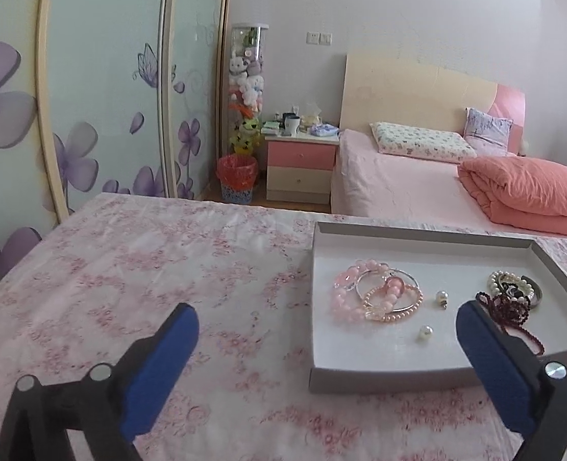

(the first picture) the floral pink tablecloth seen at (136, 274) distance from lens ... 0.33 m
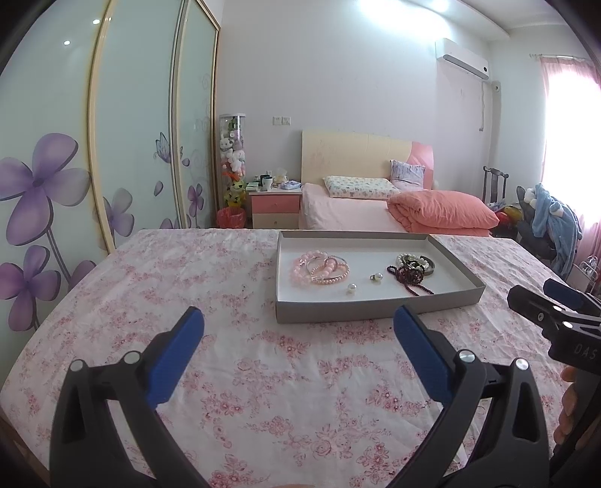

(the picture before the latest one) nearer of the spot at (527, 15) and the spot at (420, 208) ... the spot at (420, 208)
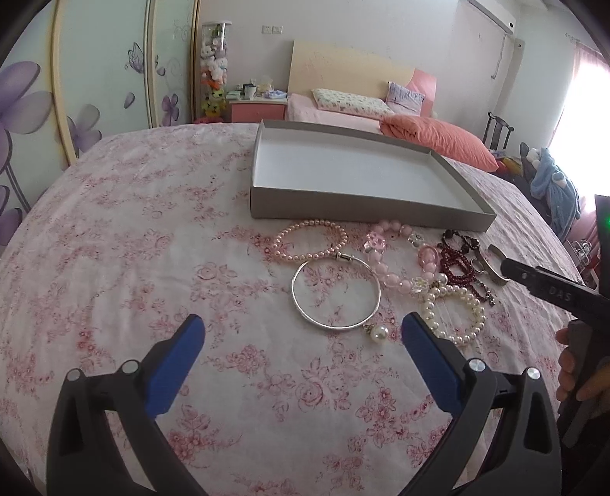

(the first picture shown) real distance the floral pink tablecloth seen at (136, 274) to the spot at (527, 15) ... 2.93 m
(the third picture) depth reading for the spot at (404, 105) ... 1.82 m
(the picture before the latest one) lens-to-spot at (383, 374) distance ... 0.20 m
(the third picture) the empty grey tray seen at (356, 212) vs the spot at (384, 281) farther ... the empty grey tray seen at (356, 212)
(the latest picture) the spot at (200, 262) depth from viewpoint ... 0.18 m
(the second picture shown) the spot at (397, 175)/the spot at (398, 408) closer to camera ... the spot at (398, 408)
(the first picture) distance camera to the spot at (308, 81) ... 2.03 m
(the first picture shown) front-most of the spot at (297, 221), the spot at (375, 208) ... the spot at (297, 221)
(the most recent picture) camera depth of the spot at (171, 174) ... 0.26 m
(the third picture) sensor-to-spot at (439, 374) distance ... 0.07 m
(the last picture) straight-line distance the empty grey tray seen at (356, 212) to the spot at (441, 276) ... 0.10 m
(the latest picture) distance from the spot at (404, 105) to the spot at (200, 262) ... 2.37 m
